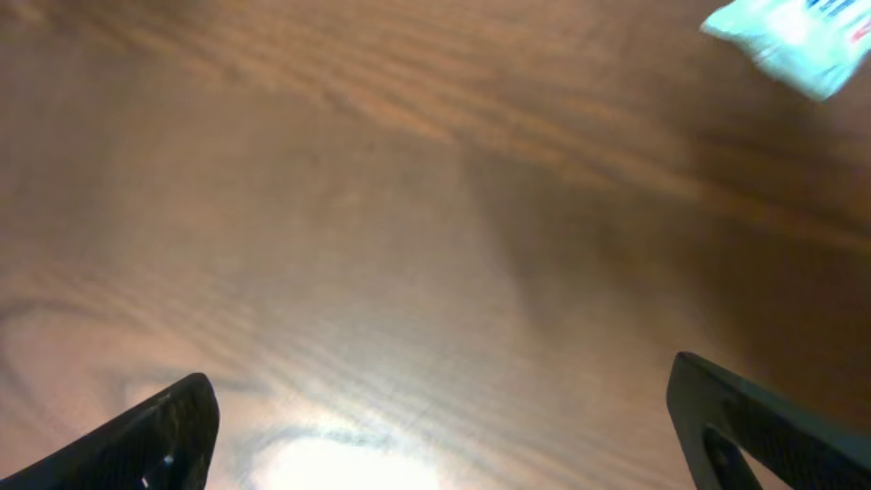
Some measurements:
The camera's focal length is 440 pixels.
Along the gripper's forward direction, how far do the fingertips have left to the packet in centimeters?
18.4 cm
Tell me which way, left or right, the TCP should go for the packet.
right
